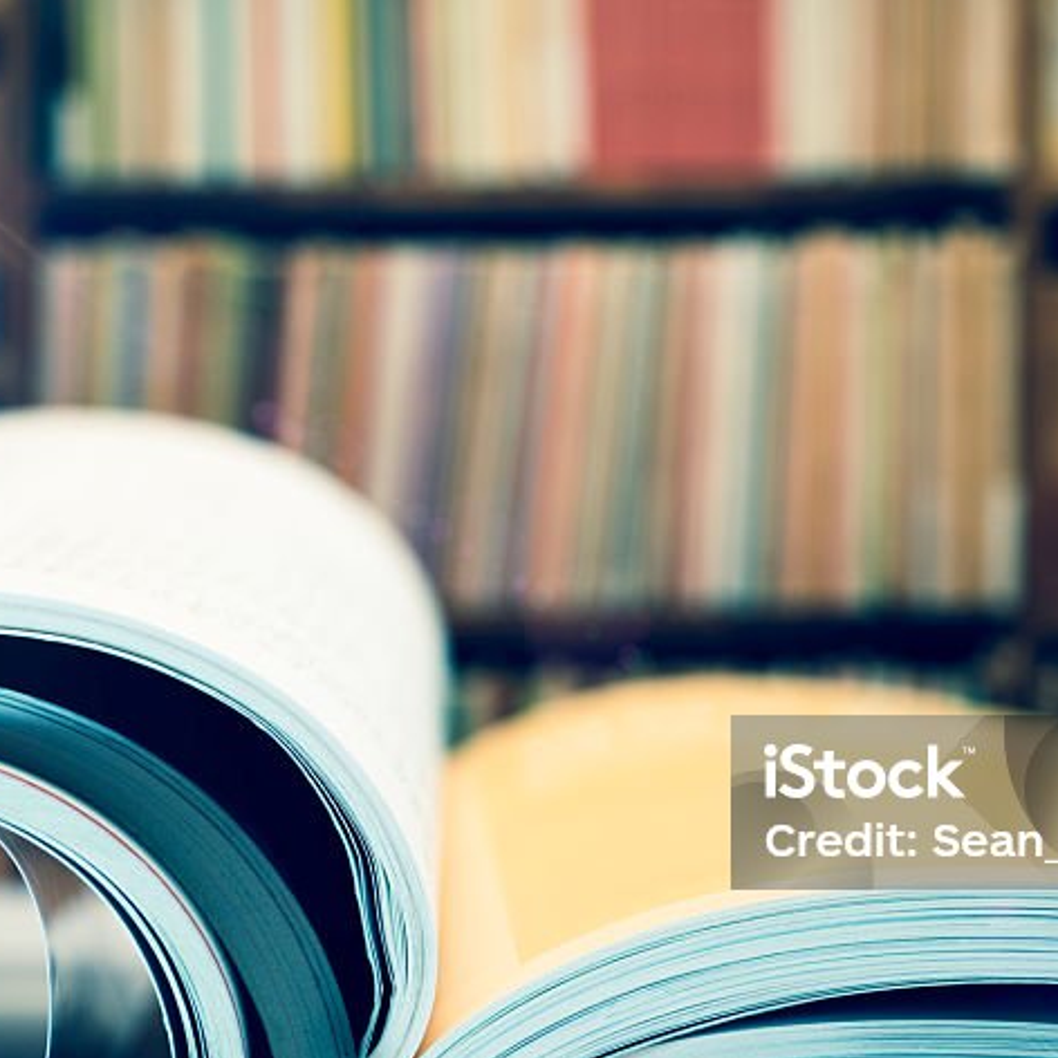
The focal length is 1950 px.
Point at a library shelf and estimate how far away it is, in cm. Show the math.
Pixel: (518, 207)
Edge pixels: (43, 216), (1007, 200)
Apparent size = sqrt((1007 - 43)^2 + (216 - 200)^2) = 964 px
Actual size ≈ 68.5 cm
Depth = focal length * actual size / apparent size = 1950 * 68.5 / 964 = 138.6 cm
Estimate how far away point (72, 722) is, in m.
0.555
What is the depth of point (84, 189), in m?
1.379
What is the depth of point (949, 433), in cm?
134.4
